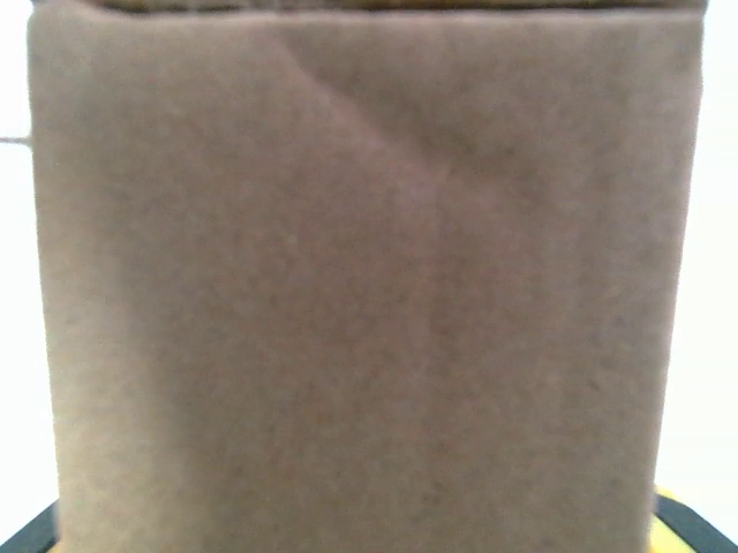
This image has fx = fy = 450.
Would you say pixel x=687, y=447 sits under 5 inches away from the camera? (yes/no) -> No
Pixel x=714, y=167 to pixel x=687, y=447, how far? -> 7.0 inches
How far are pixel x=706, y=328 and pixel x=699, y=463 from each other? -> 4.0 inches
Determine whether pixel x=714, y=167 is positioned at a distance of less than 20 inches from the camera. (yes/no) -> Yes
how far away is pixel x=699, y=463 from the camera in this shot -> 11.9 inches
